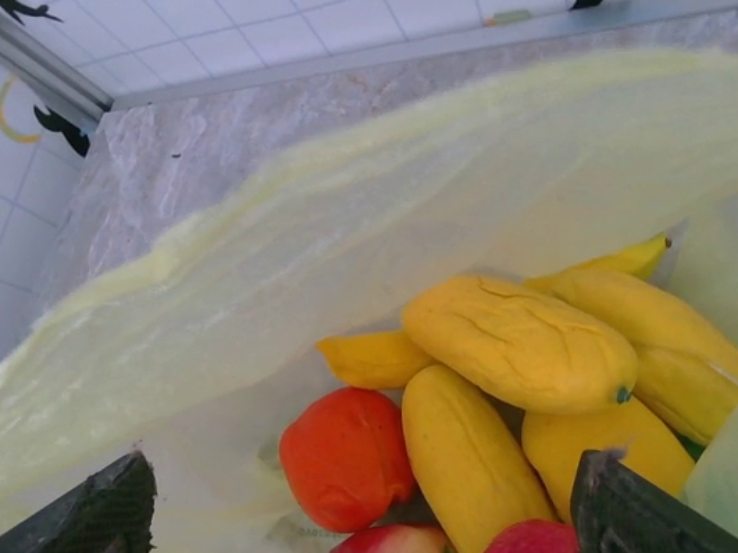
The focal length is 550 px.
Input: Tell me: the spot at pixel (606, 3) or the spot at pixel (481, 514), which is nearer the camera?
Output: The spot at pixel (481, 514).
Input: Tell me how far into the scene the spot at pixel (478, 318) sits, measured from the camera. Roughly is fine. Don't use digits.
Output: Ten inches.
Input: How distant is the spot at pixel (481, 514) from the spot at pixel (451, 291)? Roughly is fine. Don't use digits.
Output: Four inches.
Input: When you look at this picture and think about how far things are from the camera, which would you say is nearer, the spot at pixel (209, 195) or the spot at pixel (451, 291)?
Output: The spot at pixel (451, 291).
Input: From the camera, how far is the spot at pixel (339, 411)? Roughly is fine. Don't use digits.
Output: Twelve inches.
Input: What's the distance to the spot at pixel (249, 13) from the camera position? Roughly is fine. Don't use digits.
Output: Nineteen inches.
Input: how far apart the spot at pixel (209, 195) and the spot at pixel (249, 13)
Roughly is fine. Don't use digits.
Output: Seven inches.
